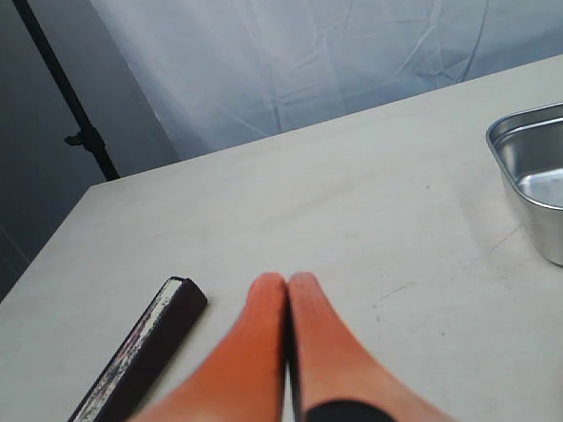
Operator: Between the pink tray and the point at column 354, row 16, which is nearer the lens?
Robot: The camera can't see the pink tray from here.
Operator: Where in the image can you see the dark flat bar?
Robot: column 140, row 354
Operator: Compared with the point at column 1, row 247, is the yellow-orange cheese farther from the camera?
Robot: I'd need a view that shows the yellow-orange cheese, and this one doesn't.
